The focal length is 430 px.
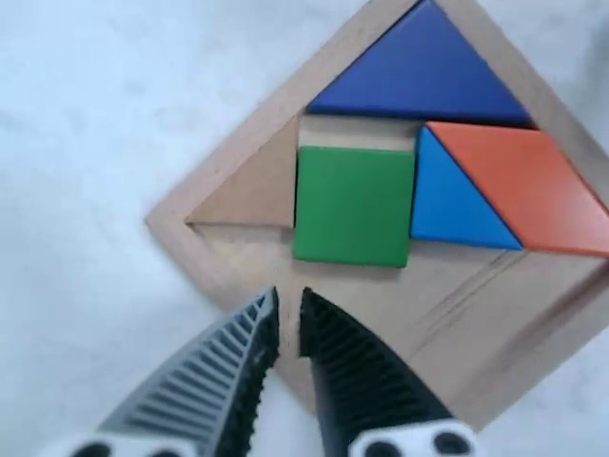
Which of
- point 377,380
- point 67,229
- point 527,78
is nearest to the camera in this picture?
point 377,380

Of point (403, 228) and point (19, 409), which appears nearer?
point (403, 228)

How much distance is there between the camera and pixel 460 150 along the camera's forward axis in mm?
126

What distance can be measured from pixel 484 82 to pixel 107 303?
139 mm

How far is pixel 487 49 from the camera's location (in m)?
0.125

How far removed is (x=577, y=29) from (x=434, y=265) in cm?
8.4

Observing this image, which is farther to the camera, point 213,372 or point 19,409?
point 19,409

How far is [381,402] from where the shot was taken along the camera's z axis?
83 millimetres

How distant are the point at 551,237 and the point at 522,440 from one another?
66mm

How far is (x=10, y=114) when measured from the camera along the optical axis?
146 mm

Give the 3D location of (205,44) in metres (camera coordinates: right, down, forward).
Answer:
(-0.032, -0.060, 0.140)

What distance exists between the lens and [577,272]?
0.133 m

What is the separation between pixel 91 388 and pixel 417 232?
12.1 centimetres

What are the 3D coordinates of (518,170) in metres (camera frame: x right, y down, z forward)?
(0.062, -0.017, 0.125)

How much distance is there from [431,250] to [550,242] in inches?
1.31

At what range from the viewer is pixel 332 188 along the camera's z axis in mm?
130

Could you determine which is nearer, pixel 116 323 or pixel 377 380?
pixel 377 380

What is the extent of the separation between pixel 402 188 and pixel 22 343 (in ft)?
0.456

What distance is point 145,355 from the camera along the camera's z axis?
0.480 ft

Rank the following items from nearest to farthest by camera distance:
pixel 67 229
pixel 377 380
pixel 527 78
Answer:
pixel 377 380 → pixel 527 78 → pixel 67 229

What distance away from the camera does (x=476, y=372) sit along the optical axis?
0.451ft

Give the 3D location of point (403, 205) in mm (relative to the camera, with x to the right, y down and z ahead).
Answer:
(30, -7, 129)

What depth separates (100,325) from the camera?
147 millimetres
